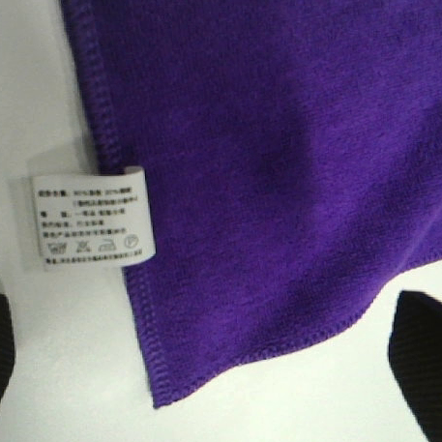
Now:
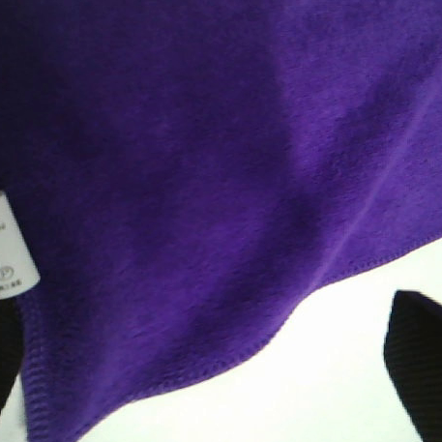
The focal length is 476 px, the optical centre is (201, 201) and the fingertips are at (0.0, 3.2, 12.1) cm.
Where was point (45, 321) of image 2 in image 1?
[154, 290]
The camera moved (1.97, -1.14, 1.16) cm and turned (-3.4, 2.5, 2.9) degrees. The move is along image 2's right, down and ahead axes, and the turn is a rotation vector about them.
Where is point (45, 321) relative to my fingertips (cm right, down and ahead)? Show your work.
In image 1: (154, 290)
Lens distortion: small
With the camera's turn undone = (154, 290) rotated by (3.4, -2.5, -2.9) degrees = (137, 264)
Disparity in x = 137 - 45 = 92 px
Pixels from centre = 137 - 201 = -64 px
Depth = (focal length * move right - pixels from centre * move ahead) / disparity = (476 * 1.97 - (-64) * 1.16) / 92 = (937.72 - (-74.24)) / 92 = 1011.96 / 92 = 11.0 cm
Right of the camera = (x - centre x) * depth / focal length = (45 - 201) * 11.0 / 476 = -3.6 cm
Down from the camera = (y - centre y) * depth / focal length = (321 - 201) * 11.0 / 476 = 2.8 cm
Offset = (right, down, depth) - fingertips = (-3.6, 2.8, 11.0) - (0.0, 3.2, 12.1) = (-3.6, -0.4, -1.1) cm
If I closed now, would that point be between the fingertips? maybe
